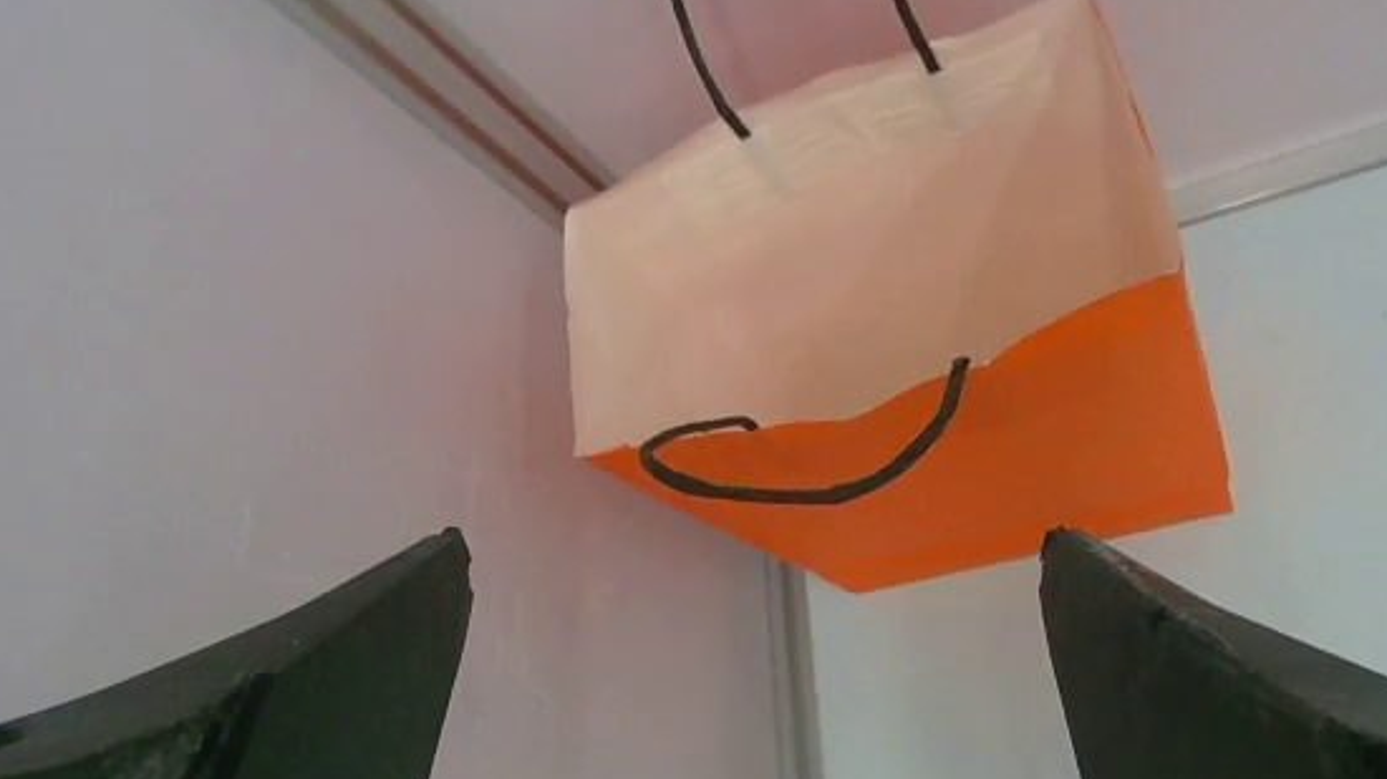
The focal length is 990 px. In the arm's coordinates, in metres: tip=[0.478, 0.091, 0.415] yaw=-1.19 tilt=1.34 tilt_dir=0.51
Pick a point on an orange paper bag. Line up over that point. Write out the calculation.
Orange paper bag: at (1007, 419)
Where the gripper would land: (1145, 774)
Gap right in the picture ≈ 0.002 m
Gap up in the picture ≈ 0.097 m
Picture right, in the arm's axes = (cos(yaw), sin(yaw)) = (cos(-1.19), sin(-1.19)) = (0.372, -0.928)
Picture up, in the arm's axes = (-sin(yaw), cos(yaw)) = (0.928, 0.372)
Move = gap right × picture right + gap up × picture up = 0.002 × (0.372, -0.928) + 0.097 × (0.928, 0.372) = (0.091, 0.034) m
New position = tip + move = (0.478, 0.091) + (0.091, 0.034) = (0.569, 0.125) m
Length of the move = √(0.091² + 0.034²) = 0.097 m
Lined up before moving (within 0.02 m)? 0.097 ≥ 0.02, so no
